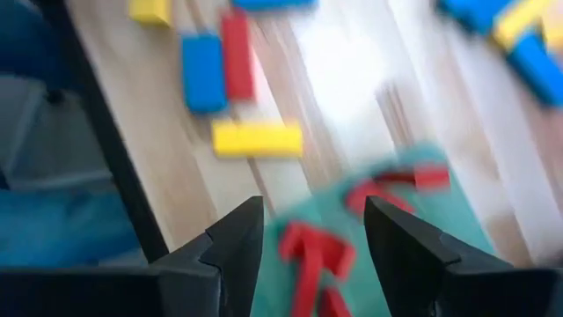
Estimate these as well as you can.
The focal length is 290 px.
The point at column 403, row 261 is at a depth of 0.076 metres.
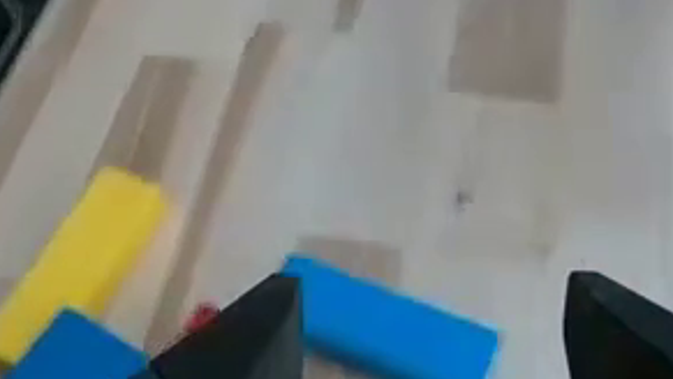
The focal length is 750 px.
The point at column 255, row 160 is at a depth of 0.293 metres.
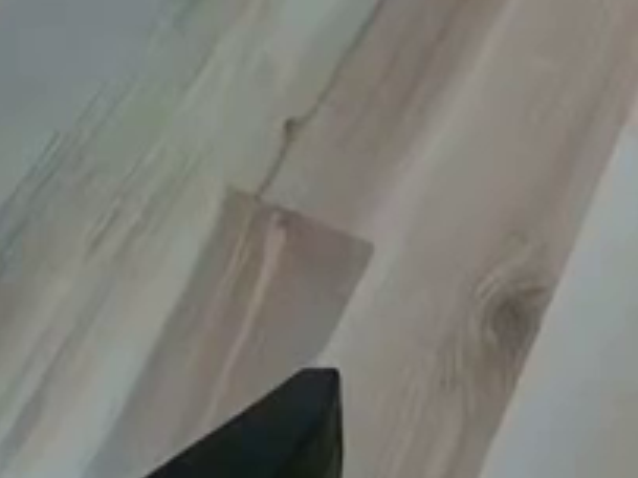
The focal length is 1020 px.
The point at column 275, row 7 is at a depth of 0.287 metres.
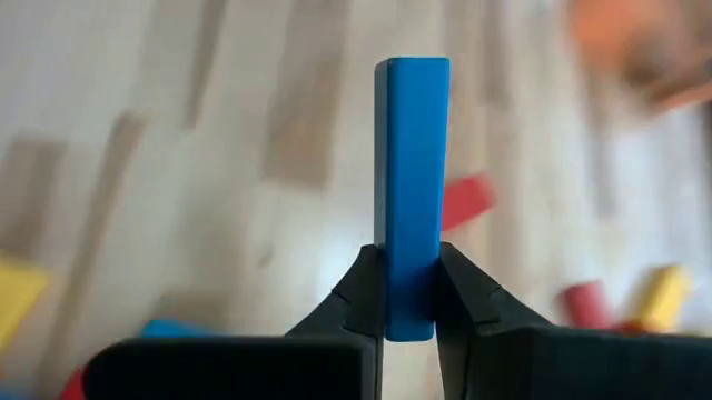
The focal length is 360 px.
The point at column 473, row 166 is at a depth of 0.303 metres.
